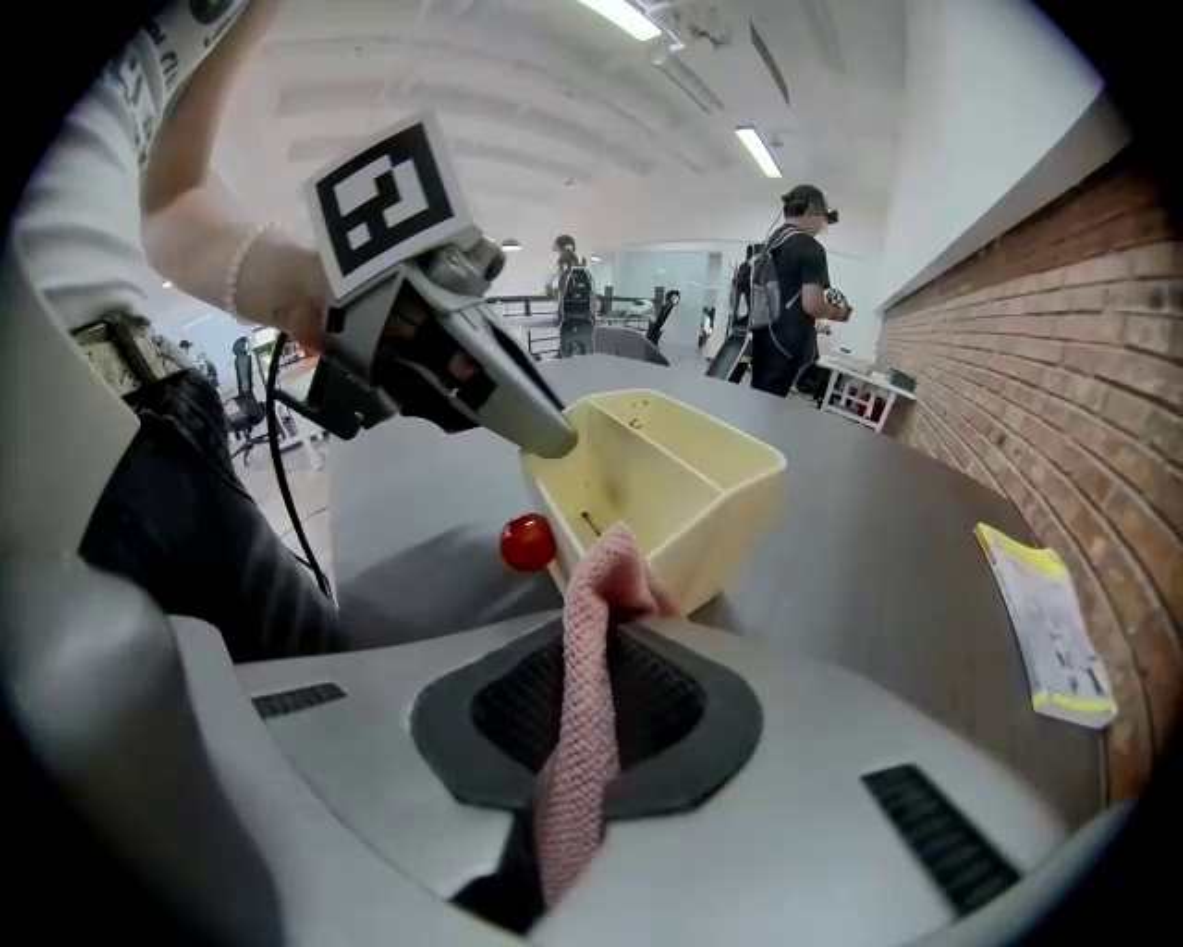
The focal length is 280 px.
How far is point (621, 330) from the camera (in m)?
1.245
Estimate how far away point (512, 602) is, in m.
0.166
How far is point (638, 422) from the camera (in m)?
0.202
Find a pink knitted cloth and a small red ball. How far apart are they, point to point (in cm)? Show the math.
Pink knitted cloth: at (614, 578), depth ~ 9.6 cm
Small red ball: at (527, 548), depth ~ 14.5 cm
Gap across the image ~ 4.4 cm
Depth gap = 14.5 - 9.6 = 4.9 cm
Straight-line distance = sqrt(gap across the image**2 + depth gap**2) = sqrt(4.4**2 + 4.9**2) = 6.6 cm
